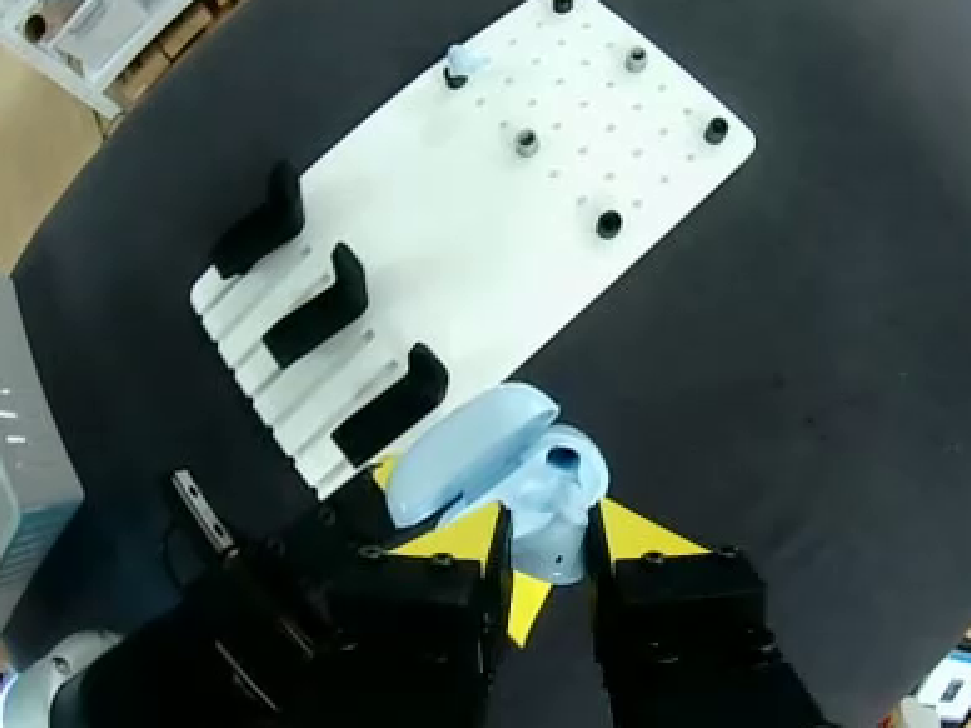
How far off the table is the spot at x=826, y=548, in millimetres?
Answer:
0 mm
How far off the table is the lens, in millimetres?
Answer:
254 mm
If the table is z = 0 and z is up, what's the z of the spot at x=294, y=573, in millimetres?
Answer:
117 mm
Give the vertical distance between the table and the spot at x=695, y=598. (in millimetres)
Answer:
175 mm
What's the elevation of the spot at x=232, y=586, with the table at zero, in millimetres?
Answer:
127 mm
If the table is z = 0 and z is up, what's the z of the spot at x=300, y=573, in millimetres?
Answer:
117 mm
